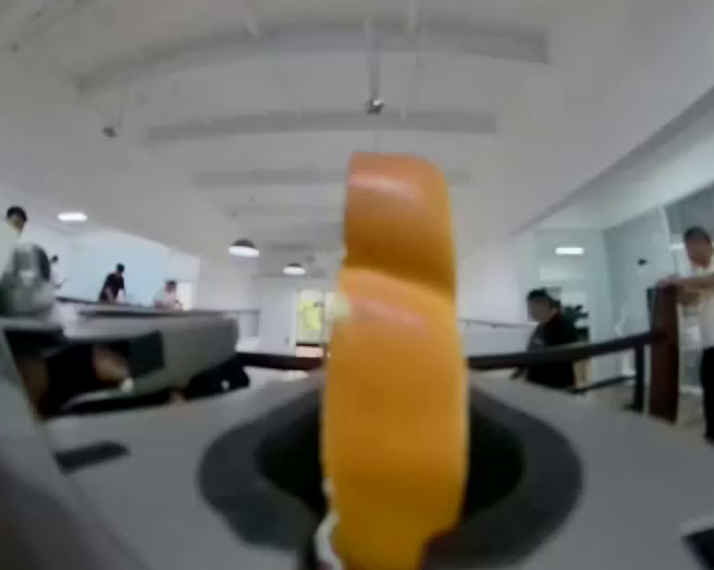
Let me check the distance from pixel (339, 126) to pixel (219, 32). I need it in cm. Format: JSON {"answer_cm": 187.4}
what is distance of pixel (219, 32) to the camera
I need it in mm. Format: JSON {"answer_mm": 1919}
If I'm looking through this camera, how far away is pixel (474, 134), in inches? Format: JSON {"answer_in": 128.9}
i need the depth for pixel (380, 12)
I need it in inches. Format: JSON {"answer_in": 67.4}
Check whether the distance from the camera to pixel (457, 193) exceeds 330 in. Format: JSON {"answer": false}
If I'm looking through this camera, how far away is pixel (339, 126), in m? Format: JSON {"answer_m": 3.375}
